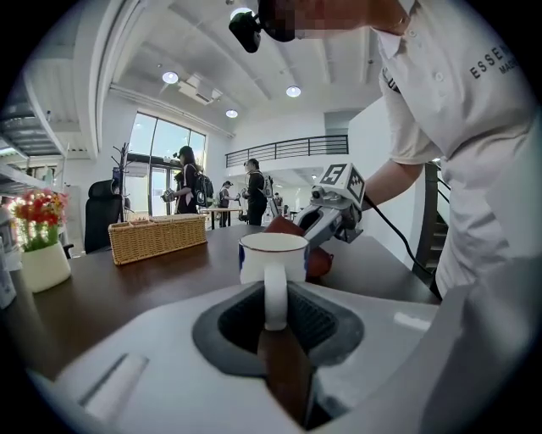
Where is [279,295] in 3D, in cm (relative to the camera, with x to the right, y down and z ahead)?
(0.6, 6.2, 9.3)

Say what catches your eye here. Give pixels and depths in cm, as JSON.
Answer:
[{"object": "cloth", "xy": [320, 263], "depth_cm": 21.3}, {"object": "mug", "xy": [273, 256], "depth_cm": 11.1}]

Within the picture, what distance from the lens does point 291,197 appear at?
588.2 cm

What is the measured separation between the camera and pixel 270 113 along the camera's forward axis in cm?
454.1

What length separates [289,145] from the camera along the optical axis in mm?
4565

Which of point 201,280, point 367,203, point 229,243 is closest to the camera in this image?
point 201,280

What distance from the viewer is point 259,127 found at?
4890mm

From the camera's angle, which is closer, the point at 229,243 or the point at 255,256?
the point at 255,256

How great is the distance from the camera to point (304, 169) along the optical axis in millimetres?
4638

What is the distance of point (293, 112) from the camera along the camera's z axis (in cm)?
420.2

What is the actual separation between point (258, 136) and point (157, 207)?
4974mm

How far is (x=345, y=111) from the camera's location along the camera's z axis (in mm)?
3455

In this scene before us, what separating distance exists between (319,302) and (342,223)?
0.658 ft

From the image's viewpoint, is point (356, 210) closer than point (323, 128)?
Yes

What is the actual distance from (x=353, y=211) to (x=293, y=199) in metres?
5.758

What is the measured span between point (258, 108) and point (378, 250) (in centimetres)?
671.7

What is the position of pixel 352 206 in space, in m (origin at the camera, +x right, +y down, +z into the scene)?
(0.145, -0.022, 0.206)

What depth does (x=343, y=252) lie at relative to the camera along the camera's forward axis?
13.98 inches
